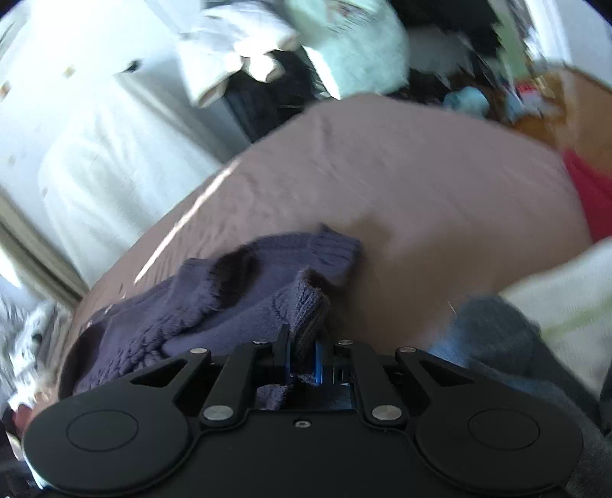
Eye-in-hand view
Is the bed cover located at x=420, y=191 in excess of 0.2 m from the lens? Yes.
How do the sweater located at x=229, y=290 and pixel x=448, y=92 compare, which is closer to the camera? The sweater located at x=229, y=290.
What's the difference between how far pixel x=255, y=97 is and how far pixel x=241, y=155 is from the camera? About 0.159 m.
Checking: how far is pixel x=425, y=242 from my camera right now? About 0.211 m.
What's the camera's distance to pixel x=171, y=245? About 0.532 m.
